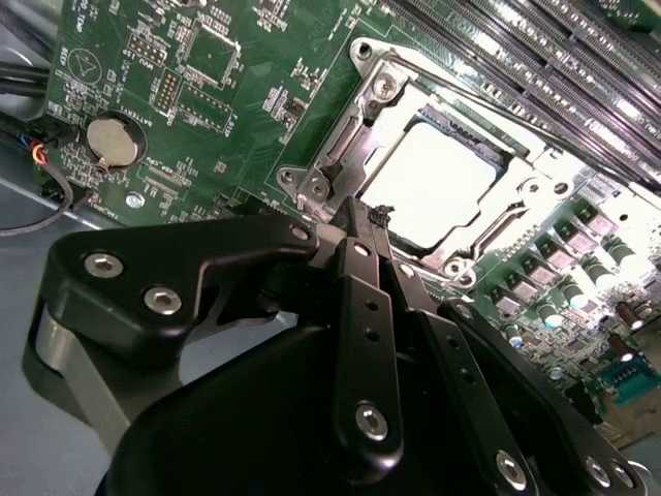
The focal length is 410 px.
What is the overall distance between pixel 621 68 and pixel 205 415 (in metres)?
0.16

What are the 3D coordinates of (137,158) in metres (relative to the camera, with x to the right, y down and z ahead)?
(-0.078, -0.035, 0.165)

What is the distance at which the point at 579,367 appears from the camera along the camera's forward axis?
0.22 meters

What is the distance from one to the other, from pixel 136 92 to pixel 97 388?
125 mm

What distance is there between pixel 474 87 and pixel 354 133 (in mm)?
45

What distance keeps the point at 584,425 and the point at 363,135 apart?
4.30 inches

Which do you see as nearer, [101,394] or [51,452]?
[101,394]

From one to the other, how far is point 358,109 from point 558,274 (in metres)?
0.12

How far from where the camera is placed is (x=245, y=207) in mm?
170

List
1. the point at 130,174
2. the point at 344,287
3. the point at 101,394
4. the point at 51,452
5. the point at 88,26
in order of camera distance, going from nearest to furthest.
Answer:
the point at 101,394
the point at 344,287
the point at 88,26
the point at 130,174
the point at 51,452

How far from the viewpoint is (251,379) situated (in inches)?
2.74

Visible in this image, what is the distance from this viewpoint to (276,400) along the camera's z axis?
0.223 ft

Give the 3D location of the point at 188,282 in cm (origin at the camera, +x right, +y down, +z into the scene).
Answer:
(-2.6, 0.7, 7.7)

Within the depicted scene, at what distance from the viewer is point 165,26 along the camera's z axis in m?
0.14

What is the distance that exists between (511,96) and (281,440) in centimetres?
13.5

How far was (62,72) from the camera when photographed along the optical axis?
152 millimetres

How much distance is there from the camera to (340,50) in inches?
5.53

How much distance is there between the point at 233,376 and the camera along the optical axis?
0.07 metres

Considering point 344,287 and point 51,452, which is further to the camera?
point 51,452

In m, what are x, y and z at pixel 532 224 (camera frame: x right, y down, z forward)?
(0.086, -0.009, 0.172)

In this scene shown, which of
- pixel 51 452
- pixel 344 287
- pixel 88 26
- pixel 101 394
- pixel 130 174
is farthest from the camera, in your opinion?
pixel 51 452

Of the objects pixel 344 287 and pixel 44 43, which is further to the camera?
pixel 44 43

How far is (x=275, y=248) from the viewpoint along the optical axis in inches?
3.93
